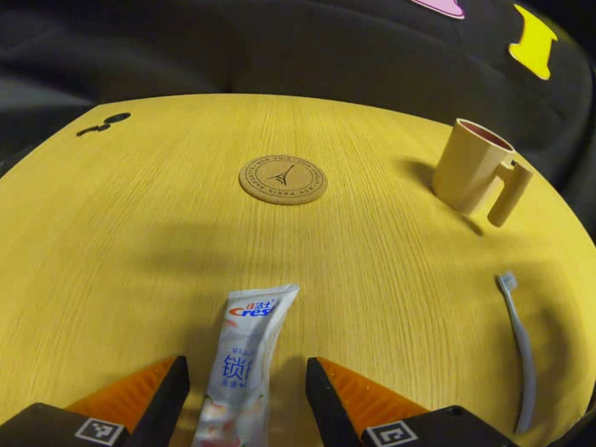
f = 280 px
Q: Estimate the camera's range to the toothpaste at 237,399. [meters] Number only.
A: 0.103
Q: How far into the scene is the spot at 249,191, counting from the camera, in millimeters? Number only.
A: 255
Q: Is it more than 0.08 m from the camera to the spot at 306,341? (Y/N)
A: Y.
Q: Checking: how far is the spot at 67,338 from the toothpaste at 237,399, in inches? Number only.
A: 4.9
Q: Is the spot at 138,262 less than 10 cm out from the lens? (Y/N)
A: N.
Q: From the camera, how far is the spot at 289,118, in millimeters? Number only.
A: 419
